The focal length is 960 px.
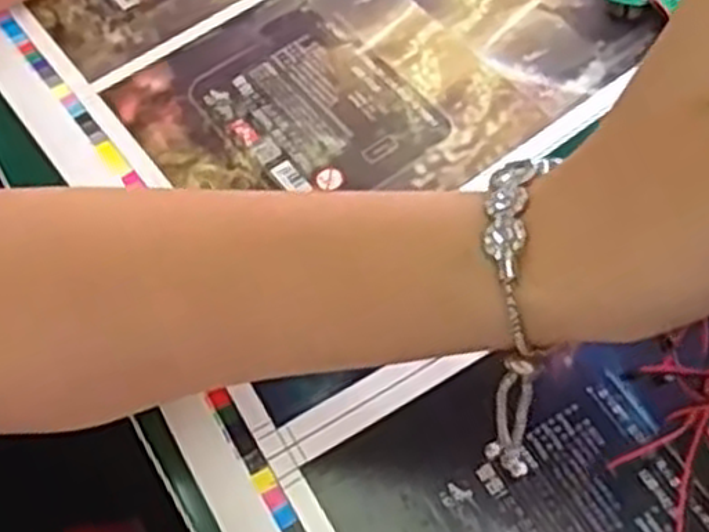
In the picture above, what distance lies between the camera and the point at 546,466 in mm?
272

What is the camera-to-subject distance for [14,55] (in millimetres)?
382

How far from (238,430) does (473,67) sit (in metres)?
0.158

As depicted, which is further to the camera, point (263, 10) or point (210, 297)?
point (263, 10)

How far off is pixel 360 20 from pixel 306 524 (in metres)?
0.195

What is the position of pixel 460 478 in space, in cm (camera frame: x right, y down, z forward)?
(3.0, 6.0, 27.4)

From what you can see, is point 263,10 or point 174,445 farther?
point 263,10

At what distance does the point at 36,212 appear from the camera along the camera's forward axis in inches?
10.90

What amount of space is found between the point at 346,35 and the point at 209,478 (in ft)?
0.582

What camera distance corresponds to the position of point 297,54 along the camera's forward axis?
365 millimetres

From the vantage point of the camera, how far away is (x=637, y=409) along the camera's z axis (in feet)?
0.917

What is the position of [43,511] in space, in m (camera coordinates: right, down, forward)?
(-0.183, 0.145, 0.591)

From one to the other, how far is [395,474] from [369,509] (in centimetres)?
1.2

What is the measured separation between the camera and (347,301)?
0.240 m

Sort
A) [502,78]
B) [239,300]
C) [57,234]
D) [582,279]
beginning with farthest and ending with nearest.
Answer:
[502,78]
[57,234]
[239,300]
[582,279]

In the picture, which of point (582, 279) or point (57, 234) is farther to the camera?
point (57, 234)

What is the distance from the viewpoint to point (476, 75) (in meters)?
0.350

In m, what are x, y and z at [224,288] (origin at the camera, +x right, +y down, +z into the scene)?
(-0.032, 0.005, 0.244)

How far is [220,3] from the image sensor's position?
1.261 ft

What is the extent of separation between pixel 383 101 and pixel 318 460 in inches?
5.34

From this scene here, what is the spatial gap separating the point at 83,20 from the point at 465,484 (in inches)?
9.51

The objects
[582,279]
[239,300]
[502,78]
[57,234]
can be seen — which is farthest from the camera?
[502,78]

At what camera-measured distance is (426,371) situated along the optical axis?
292 mm
